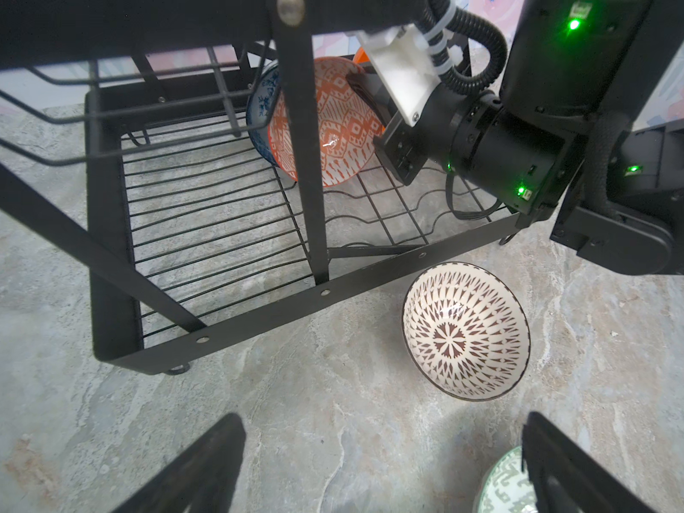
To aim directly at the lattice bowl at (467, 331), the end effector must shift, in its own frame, down.
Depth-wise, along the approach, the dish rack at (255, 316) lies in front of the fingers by 126mm.
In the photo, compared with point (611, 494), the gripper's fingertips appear higher.
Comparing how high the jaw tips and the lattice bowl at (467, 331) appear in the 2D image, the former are lower.
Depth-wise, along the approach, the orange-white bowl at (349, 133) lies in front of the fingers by 262mm.
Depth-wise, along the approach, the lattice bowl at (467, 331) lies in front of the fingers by 169mm.
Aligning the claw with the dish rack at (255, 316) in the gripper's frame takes 100mm left and 51mm down.
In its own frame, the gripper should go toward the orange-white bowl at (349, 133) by 32mm left and 66mm up.
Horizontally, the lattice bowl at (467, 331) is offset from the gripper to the right.
